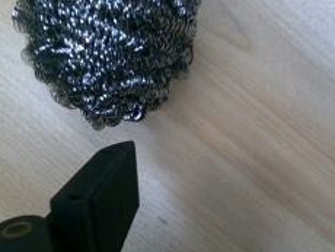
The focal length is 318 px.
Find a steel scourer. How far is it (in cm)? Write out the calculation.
Location: (107, 45)
Opposite edges: (22, 53), (192, 53)
Apparent size = 192 - 22 = 170 px
Physical size ≈ 5.1 cm
Depth = focal length * physical size / apparent size = 318 * 5.1 / 170 = 9.5 cm
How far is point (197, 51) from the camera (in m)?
0.129
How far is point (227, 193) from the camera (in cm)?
13.6
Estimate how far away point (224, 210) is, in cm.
13.7
